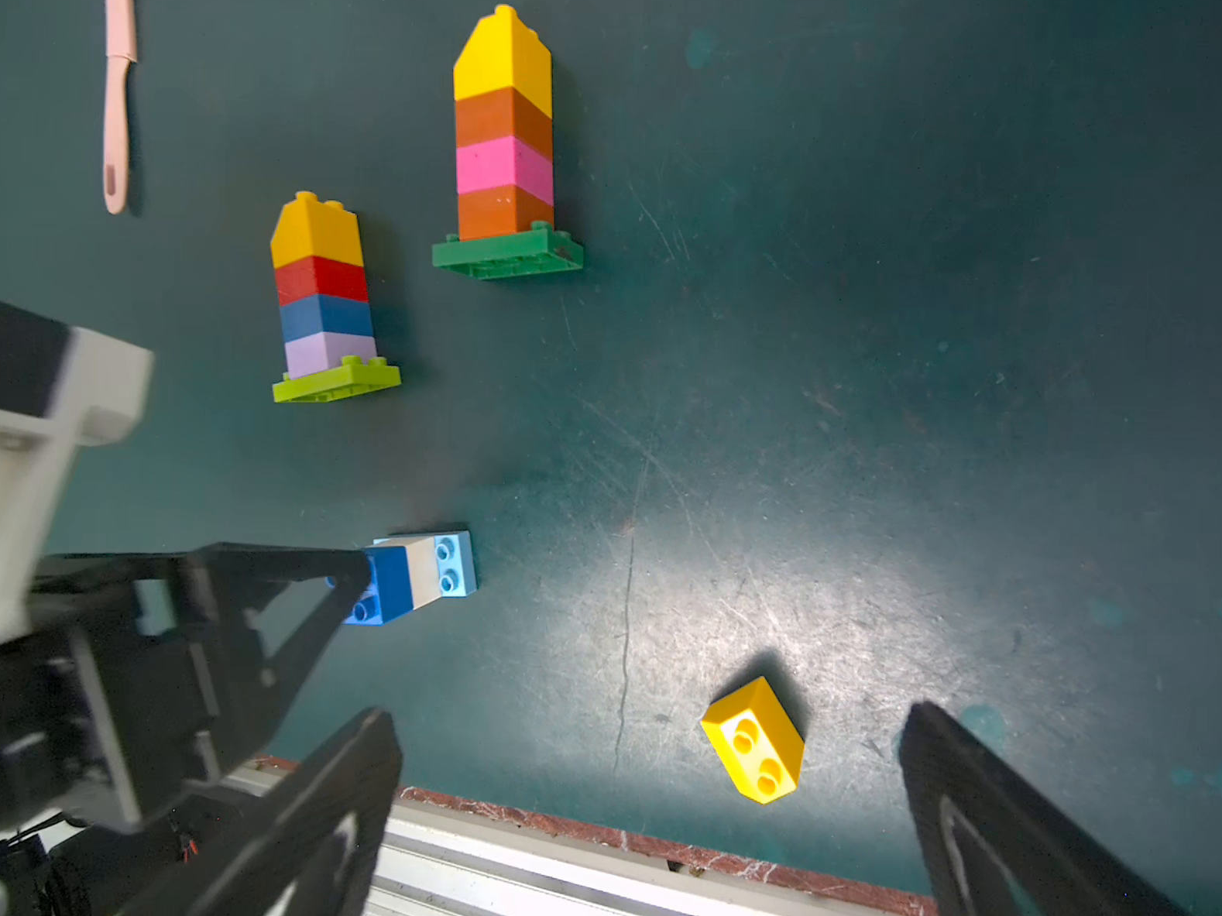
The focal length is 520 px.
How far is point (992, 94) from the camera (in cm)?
18.7
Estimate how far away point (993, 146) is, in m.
0.187
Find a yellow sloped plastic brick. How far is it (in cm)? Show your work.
Location: (505, 54)
Endpoints: (463, 49), (551, 66)
Size in pixels = √((551 - 463)² + (66 - 49)²) = 90 px
True size ≈ 3.9 cm
Distance = focal length × true size / size in pixels = 520 × 3.9 / 90 = 22.5 cm
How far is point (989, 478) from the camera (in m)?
0.194
